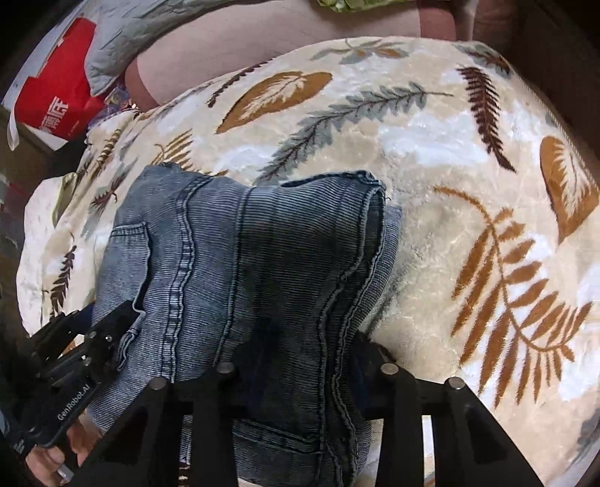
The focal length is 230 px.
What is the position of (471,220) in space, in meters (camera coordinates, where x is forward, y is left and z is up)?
(0.114, -0.104, 0.027)

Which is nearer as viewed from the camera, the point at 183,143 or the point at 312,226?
the point at 312,226

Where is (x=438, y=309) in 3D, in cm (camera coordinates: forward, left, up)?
(11.7, -7.8, -2.7)

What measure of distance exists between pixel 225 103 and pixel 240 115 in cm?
5.9

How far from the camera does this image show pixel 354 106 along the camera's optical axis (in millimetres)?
192

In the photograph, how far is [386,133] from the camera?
16.0cm

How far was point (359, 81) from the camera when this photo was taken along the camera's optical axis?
0.209 m

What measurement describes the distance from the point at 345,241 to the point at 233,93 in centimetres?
31.5

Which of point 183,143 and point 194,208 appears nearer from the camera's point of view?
point 194,208

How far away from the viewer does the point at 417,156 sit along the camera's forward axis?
0.138 metres

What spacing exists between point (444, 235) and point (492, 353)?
8.3 centimetres

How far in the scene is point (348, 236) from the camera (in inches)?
4.22

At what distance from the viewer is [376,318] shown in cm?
12.7

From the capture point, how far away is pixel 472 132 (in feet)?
0.501

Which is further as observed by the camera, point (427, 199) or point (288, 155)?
point (288, 155)

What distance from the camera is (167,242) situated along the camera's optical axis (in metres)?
0.121

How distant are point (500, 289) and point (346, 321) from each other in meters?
0.107
